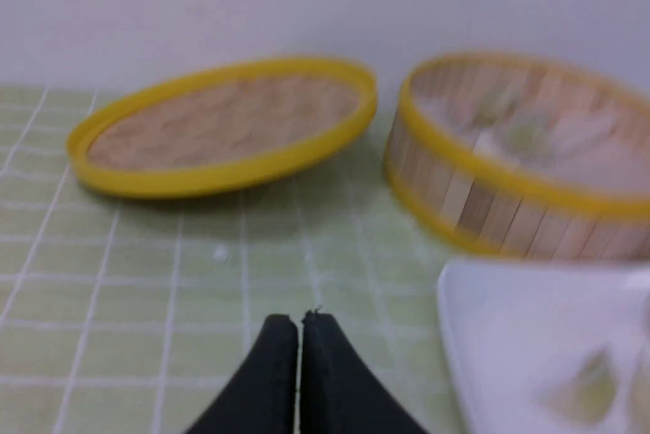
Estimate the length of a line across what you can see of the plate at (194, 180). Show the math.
Physical size: about 23.3 cm
Edge pixels: (71, 165), (376, 93)
Size in the image = sqrt((376 - 71)^2 + (165 - 93)^2) = 313 px
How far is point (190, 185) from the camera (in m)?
0.358
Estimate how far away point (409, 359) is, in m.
0.344
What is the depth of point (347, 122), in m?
0.399
